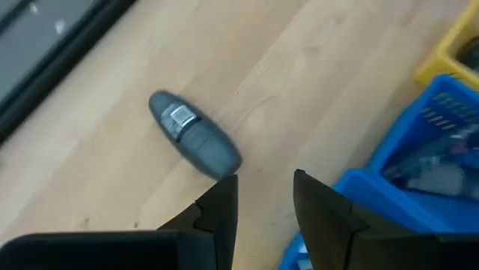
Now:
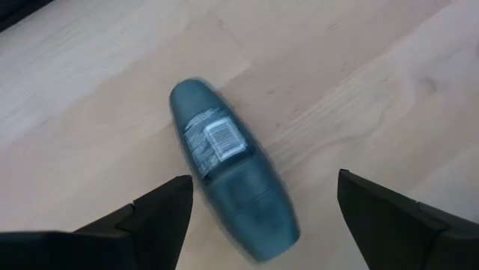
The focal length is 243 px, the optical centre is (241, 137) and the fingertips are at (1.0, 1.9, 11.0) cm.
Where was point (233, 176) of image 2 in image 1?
[190, 132]
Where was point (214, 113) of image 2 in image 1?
[174, 105]
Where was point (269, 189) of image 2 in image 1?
[213, 135]
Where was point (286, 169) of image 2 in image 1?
[234, 128]
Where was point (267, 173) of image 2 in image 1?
[211, 127]
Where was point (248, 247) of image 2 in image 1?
[210, 171]
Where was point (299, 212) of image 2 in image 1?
[245, 151]
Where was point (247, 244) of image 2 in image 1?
[209, 170]
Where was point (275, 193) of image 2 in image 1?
[218, 137]
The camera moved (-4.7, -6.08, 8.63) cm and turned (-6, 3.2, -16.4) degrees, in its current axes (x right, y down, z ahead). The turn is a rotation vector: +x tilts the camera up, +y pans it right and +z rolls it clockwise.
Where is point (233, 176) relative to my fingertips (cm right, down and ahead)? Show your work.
Match in image 1: (190, 132)
Lens distortion: small
Without the rotation = (190, 132) rotated by (6, -3.2, 16.4) degrees = (182, 90)
Parallax in y = 90 − 176 = -86 px
Pixels from centre = 90 − 137 = -47 px
Depth = (focal length × move down − pixels from centre × move ahead) / parallax = (243 × (-6.08) − (-47) × 8.63) / (-86) = (-1477.44 − (-405.61)) / (-86) = -1071.83 / (-86) = 12.5 cm
Right of the camera = (x − centre x) × depth / focal length = (233 − 241) × 12.5 / 243 = -0.4 cm
Down from the camera = (y − centre y) × depth / focal length = (176 − 137) × 12.5 / 243 = 2.0 cm
From the fingertips = (right, down, depth) − fingertips = (-0.4, 2.0, 12.5) − (1.0, 1.9, 11.0) = (-1.4, 0.1, 1.5) cm
Between the fingers? maybe
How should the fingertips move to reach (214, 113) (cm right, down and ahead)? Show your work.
Match in image 1: (174, 105)
Lens distortion: small
Without the rotation = (174, 105) rotated by (6, -3.2, 16.4) degrees = (174, 58)
Parallax in y = 58 − 113 = -55 px
Pixels from centre = 58 − 137 = -79 px
Depth = (focal length × move down − pixels from centre × move ahead) / parallax = (243 × (-6.08) − (-79) × 8.63) / (-55) = (-1477.44 − (-681.77)) / (-55) = -795.67 / (-55) = 14.5 cm
Right of the camera = (x − centre x) × depth / focal length = (214 − 241) × 14.5 / 243 = -1.6 cm
Down from the camera = (y − centre y) × depth / focal length = (113 − 137) × 14.5 / 243 = -1.4 cm
From the fingertips = (right, down, depth) − fingertips = (-1.6, -1.4, 14.5) − (1.0, 1.9, 11.0) = (-2.6, -3.3, 3.5) cm
Between the fingers? no
